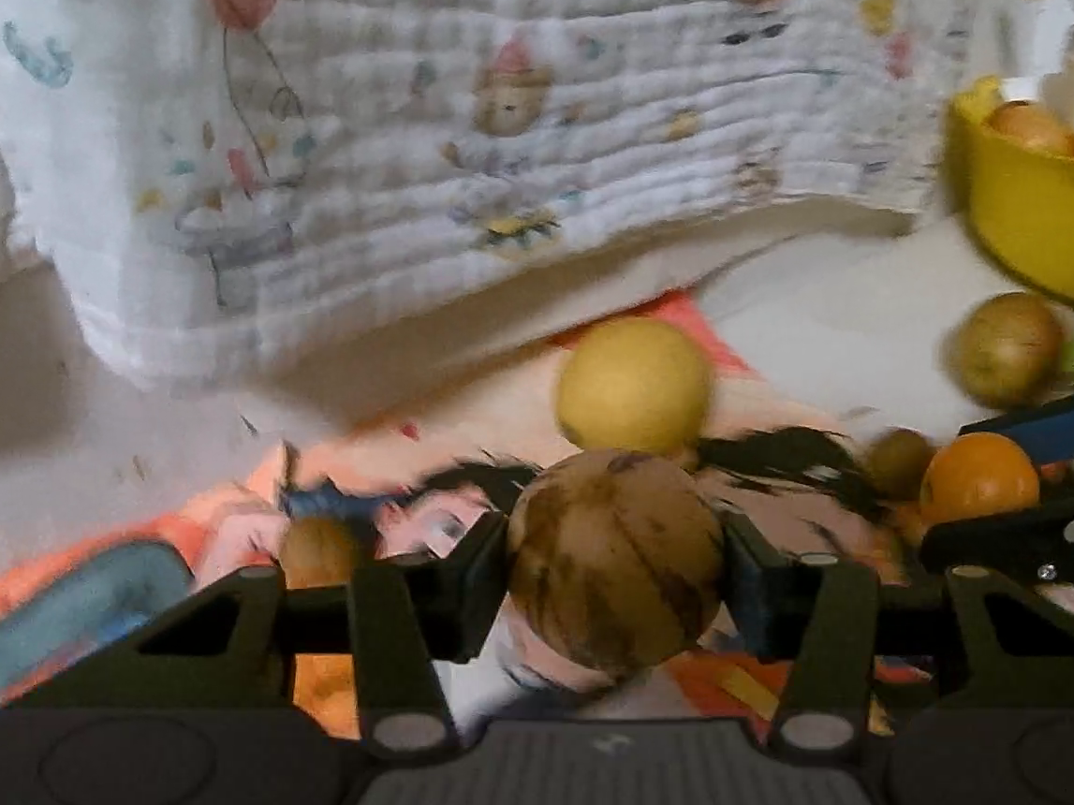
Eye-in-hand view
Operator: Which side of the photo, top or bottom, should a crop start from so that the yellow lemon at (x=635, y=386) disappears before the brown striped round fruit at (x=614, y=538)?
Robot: Top.
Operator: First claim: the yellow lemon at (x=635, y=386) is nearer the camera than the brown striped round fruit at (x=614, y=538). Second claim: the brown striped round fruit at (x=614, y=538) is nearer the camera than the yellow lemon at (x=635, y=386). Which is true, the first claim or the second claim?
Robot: The second claim.
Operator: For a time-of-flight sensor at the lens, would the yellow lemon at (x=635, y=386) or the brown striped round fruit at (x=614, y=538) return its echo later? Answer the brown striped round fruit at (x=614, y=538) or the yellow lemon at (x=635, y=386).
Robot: The yellow lemon.
